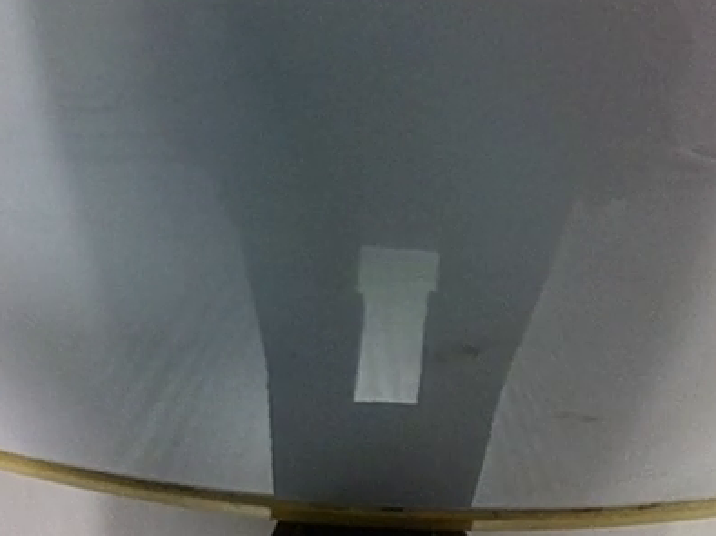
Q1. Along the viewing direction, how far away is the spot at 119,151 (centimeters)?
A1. roughly 7.2cm

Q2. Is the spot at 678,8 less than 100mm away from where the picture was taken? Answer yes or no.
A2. yes

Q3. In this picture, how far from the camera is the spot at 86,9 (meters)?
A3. roughly 0.063m

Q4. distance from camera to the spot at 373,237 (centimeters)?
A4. roughly 7.6cm

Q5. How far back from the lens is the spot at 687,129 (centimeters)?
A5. roughly 6.6cm

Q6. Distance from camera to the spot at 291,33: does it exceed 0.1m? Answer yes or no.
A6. no

